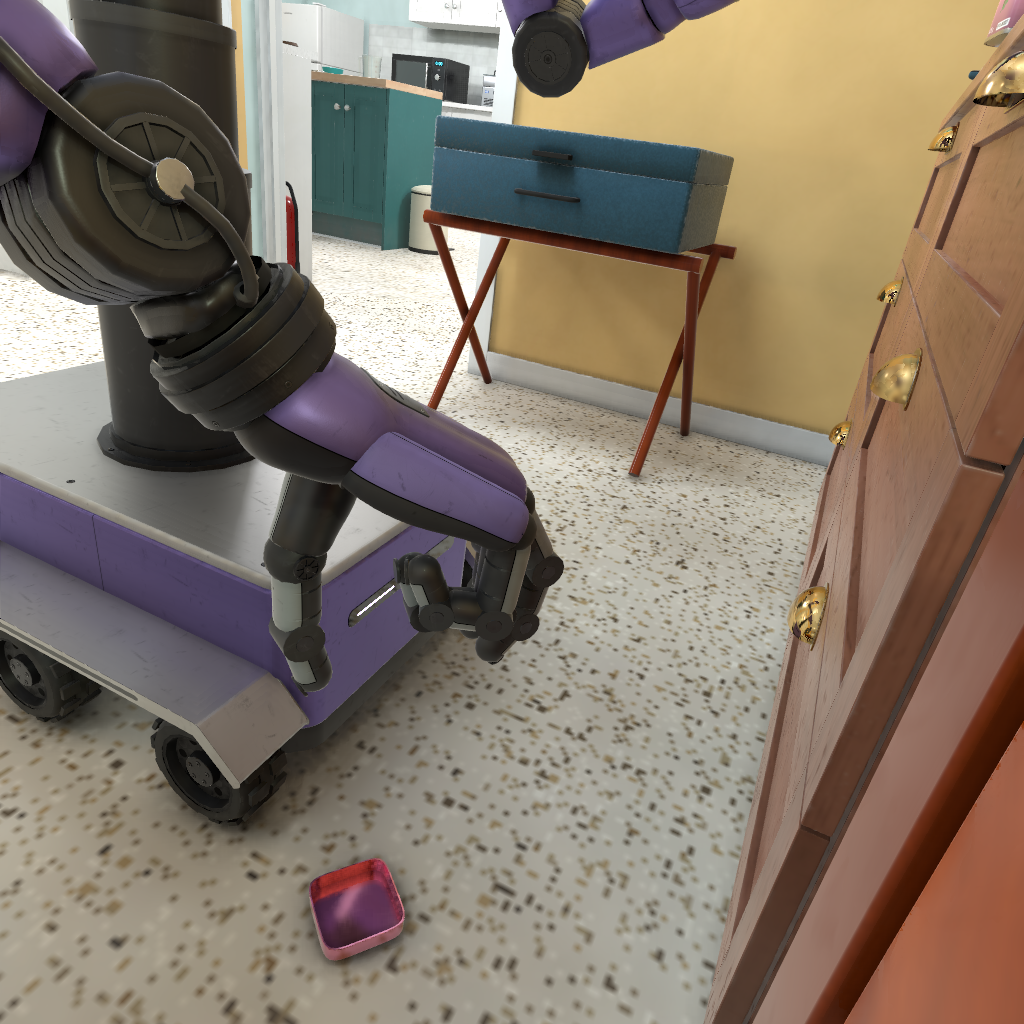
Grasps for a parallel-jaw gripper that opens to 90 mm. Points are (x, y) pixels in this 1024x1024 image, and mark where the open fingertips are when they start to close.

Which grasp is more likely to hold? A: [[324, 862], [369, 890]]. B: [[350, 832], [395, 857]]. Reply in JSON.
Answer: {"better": "A", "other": "misses"}

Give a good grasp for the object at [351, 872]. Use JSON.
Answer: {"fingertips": [[304, 895], [398, 883]]}

